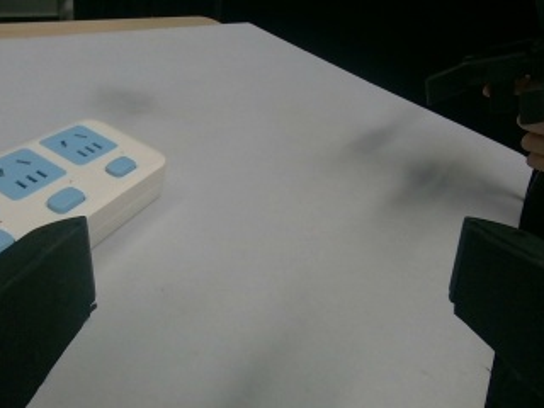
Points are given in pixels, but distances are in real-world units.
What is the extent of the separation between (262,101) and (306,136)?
0.251ft

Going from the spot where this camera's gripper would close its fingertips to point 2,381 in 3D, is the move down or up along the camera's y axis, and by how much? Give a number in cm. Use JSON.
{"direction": "down", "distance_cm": 2.2}

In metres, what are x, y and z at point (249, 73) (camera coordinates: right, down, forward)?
(-0.031, -0.170, 0.478)

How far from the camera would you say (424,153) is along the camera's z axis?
44.4cm

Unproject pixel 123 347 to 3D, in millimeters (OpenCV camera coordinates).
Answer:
(-68, 65, 161)

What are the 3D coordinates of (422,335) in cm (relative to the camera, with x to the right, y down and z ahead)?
(8.8, 7.8, 22.6)

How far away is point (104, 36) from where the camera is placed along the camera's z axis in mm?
437

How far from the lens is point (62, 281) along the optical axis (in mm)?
70

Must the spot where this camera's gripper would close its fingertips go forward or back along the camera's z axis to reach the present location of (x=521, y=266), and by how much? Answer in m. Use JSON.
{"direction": "back", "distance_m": 0.040}

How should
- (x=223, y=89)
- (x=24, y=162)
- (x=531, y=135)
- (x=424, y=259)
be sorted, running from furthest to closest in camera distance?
(x=223, y=89), (x=531, y=135), (x=424, y=259), (x=24, y=162)

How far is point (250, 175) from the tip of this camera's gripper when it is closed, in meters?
0.189

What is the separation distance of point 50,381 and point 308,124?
1.113 feet

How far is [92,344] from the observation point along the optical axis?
15.7cm

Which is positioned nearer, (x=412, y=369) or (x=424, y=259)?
(x=412, y=369)

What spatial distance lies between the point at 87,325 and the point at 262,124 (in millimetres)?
266

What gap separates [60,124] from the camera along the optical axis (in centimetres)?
27.3

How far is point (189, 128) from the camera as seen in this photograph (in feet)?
1.076

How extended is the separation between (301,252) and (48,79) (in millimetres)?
280

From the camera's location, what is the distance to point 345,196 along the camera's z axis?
320 mm

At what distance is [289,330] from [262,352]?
0.022m

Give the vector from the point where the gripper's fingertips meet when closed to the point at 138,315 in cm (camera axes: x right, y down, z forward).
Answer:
(-6.5, 4.8, 6.3)

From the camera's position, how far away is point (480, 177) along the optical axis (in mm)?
436

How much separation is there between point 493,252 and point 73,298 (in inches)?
3.43

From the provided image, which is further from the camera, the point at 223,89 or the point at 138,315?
the point at 223,89

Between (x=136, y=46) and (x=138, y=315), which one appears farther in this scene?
(x=136, y=46)

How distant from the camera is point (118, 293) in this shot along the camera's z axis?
0.593ft

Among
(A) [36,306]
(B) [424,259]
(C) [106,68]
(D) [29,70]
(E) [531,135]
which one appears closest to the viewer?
(A) [36,306]
